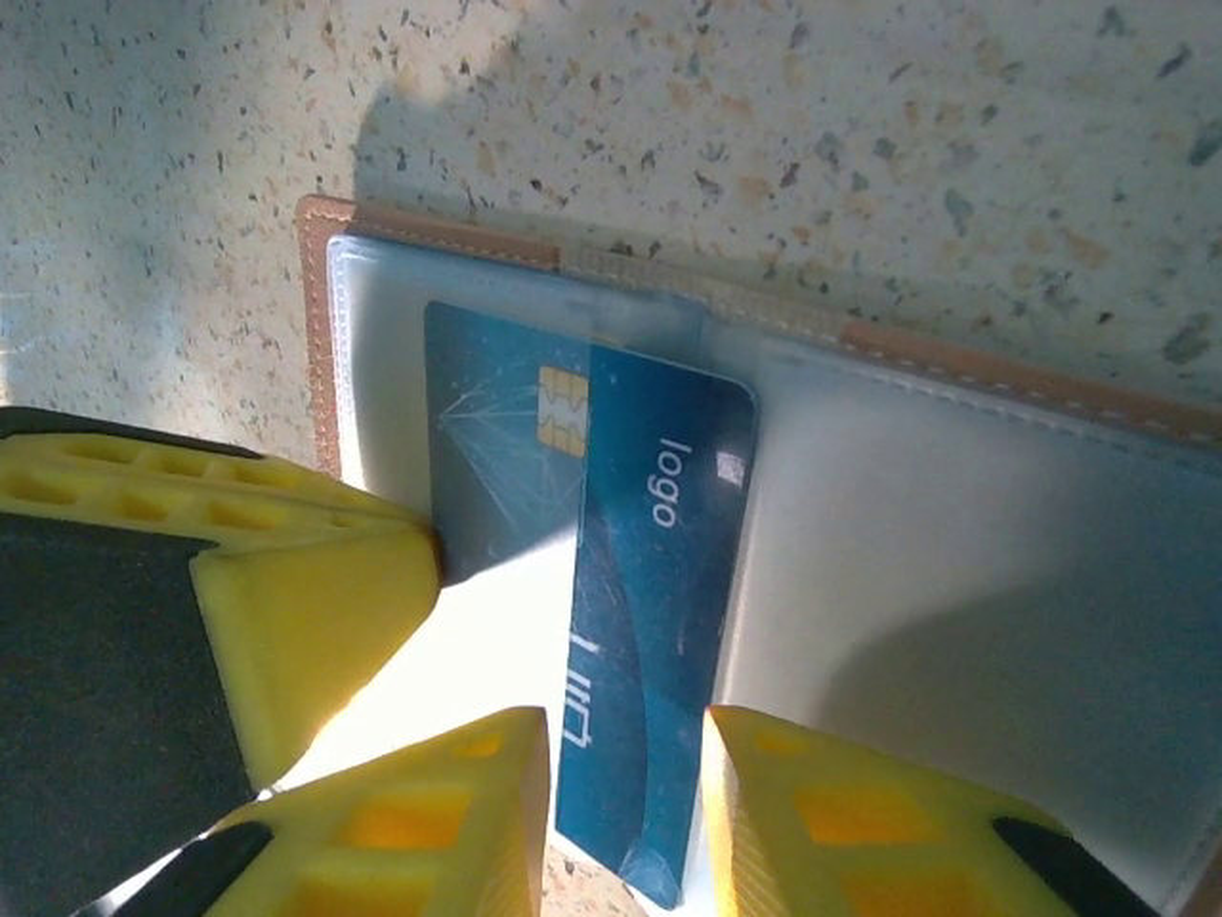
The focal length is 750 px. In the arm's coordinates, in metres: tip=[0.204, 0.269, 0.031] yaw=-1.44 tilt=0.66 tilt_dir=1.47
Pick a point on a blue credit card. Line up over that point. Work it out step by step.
Blue credit card: pixel (650, 574)
Going straight down, the gripper lands at: (701, 676)
Gap right in the image ≈ -0.008 m
Gap up in the image ≈ 0.014 m
Image right, in the arm's axes = (cos(yaw), sin(yaw)) = (cos(-1.44), sin(-1.44)) = (0.130, -0.991)
Image up, in the arm's axes = (-sin(yaw), cos(yaw)) = (0.991, 0.130)
Move = gap right * image right + gap up * image up = -0.008 * (0.130, -0.991) + 0.014 * (0.991, 0.130) = (0.013, 0.010) m
New position = tip + move = (0.204, 0.269) + (0.013, 0.010) = (0.217, 0.279) m
Length of the move = sqrt(0.013^2 + 0.010^2) = 0.016 m
Already lined up (within 0.02 m)? 0.016 < 0.02, so yes
